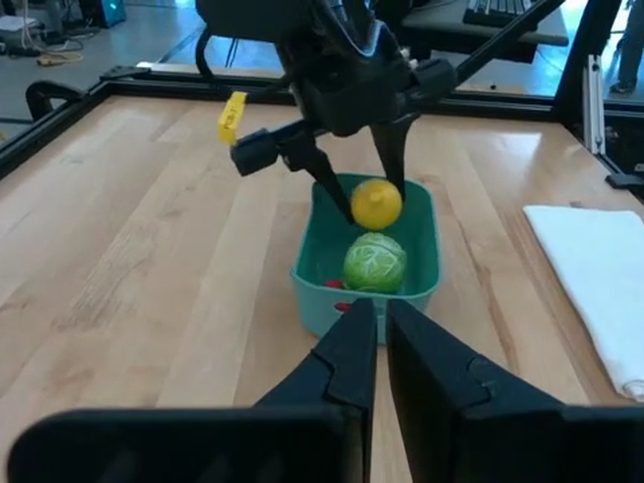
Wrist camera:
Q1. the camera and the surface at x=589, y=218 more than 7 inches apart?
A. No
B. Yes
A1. B.

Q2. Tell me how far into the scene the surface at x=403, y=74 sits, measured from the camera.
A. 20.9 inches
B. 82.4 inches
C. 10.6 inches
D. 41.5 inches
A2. C.

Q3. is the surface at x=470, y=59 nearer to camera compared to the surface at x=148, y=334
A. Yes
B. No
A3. B.

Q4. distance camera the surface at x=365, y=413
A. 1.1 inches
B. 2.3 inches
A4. B.

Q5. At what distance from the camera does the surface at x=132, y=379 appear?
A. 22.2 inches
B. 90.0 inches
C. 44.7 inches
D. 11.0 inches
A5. D.

